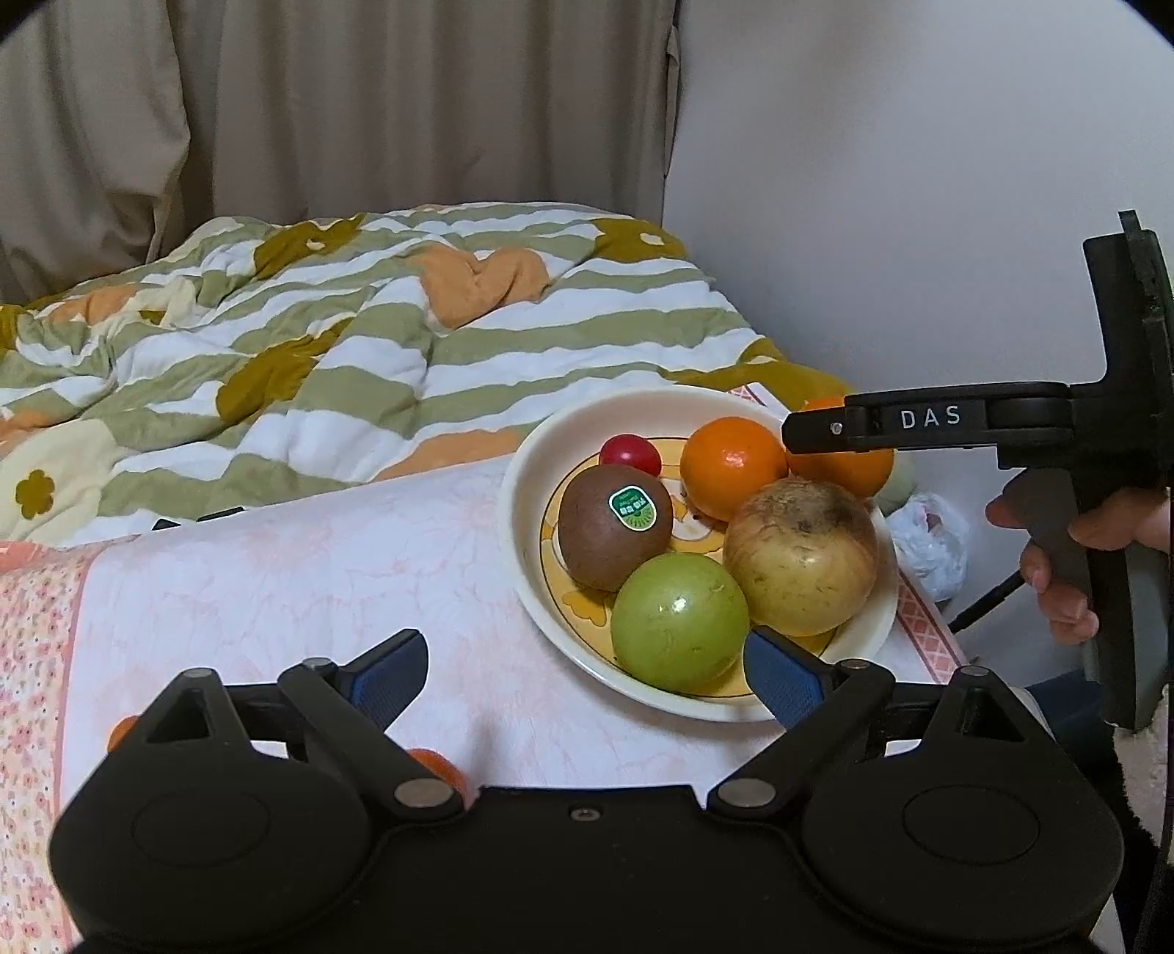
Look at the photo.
From the image, the width of the kiwi is estimated at 5 cm.
The straight-line distance between the kiwi at (613, 511) and the cherry tomato at (625, 448) is 6 cm.
